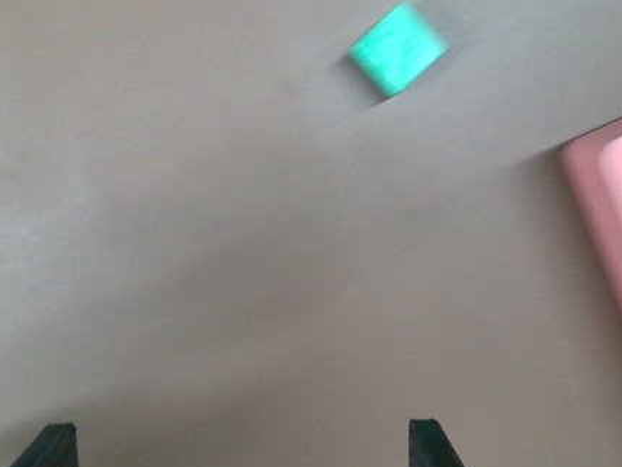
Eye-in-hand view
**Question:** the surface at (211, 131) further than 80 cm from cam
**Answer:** no

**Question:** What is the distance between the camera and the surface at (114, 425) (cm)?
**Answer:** 55

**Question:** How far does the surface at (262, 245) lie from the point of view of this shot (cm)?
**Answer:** 50

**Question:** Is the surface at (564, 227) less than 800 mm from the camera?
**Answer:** yes

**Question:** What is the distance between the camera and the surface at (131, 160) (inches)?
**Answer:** 19

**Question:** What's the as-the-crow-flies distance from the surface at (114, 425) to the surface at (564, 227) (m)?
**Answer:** 0.46

